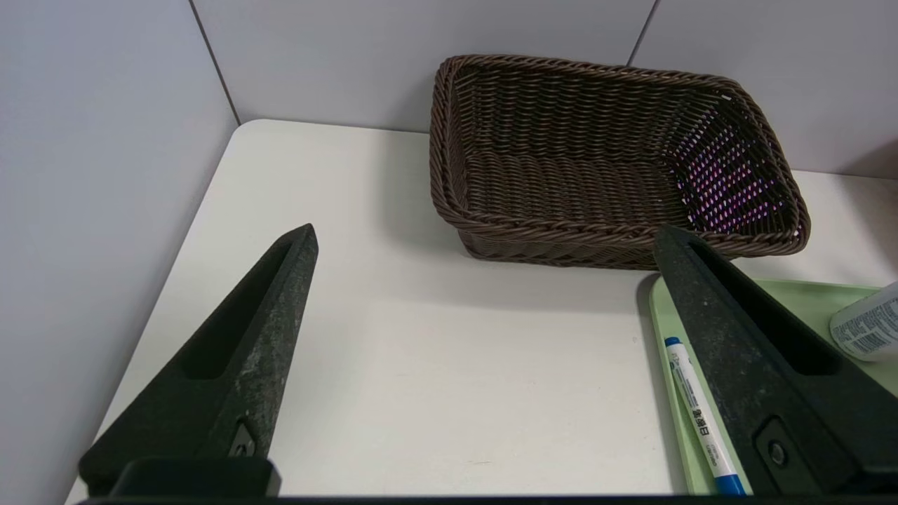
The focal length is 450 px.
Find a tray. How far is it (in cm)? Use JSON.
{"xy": [812, 299], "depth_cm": 42.3}
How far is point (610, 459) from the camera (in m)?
0.335
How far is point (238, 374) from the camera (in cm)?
7.2
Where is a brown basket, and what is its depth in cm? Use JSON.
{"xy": [587, 153], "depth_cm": 49.0}
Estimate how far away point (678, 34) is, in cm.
40.0
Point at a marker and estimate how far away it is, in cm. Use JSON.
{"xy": [725, 474], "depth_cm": 32.1}
